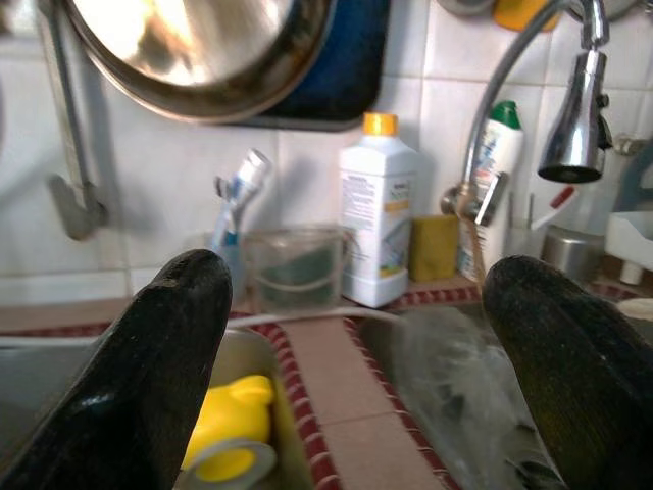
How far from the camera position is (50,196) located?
462 mm

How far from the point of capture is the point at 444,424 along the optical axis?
0.478m

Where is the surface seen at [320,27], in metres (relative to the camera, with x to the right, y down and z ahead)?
(-0.005, -0.223, 0.421)

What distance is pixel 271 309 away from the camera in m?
0.461

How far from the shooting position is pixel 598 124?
0.358m

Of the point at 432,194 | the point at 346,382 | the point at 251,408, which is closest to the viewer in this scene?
the point at 346,382

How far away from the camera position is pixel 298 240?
0.450 m

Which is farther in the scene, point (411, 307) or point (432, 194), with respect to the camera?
point (432, 194)

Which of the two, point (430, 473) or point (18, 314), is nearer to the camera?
point (430, 473)

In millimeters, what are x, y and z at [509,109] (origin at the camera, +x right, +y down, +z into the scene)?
(244, -176, 538)

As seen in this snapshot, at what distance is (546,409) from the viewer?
0.077 metres

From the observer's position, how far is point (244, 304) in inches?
19.32

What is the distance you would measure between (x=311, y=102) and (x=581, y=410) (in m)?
0.451

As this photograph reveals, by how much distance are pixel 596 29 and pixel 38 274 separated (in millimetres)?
651

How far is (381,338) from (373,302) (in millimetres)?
44

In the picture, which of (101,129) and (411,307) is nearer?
(101,129)

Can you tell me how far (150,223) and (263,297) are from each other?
174 millimetres

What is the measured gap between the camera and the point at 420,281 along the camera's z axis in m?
0.595

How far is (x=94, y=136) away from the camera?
45.6 centimetres

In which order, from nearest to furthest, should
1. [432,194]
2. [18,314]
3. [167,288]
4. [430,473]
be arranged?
[167,288] → [430,473] → [18,314] → [432,194]

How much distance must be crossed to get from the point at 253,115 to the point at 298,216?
5.70 inches

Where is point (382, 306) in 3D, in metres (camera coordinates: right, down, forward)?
(0.072, 0.081, 0.521)

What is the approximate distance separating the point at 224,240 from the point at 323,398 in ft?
0.700
